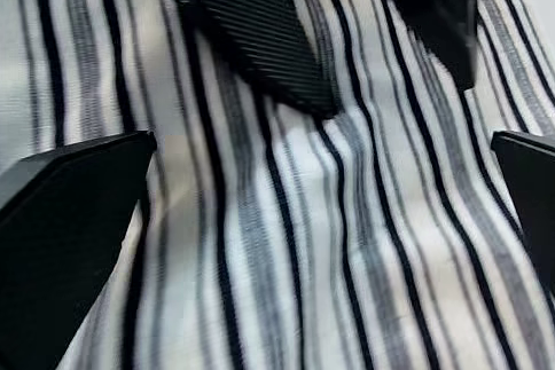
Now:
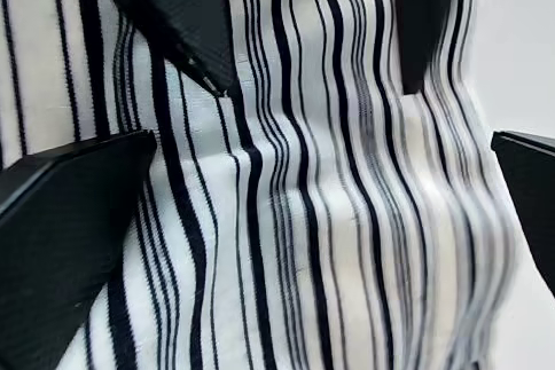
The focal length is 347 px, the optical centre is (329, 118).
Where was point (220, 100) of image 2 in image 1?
moved
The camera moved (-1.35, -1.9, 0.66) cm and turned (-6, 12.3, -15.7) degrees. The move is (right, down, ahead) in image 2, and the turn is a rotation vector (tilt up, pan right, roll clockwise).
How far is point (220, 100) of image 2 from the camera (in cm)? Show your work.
Match in image 1: it moved, so can't triangulate
Depth ≈ 9.9 cm
